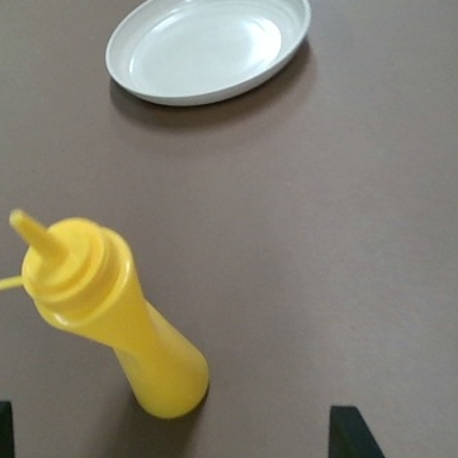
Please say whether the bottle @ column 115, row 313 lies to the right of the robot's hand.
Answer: No.
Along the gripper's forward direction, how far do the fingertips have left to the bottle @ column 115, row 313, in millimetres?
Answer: 63 millimetres.
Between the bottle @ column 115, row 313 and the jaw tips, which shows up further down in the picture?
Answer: The jaw tips.
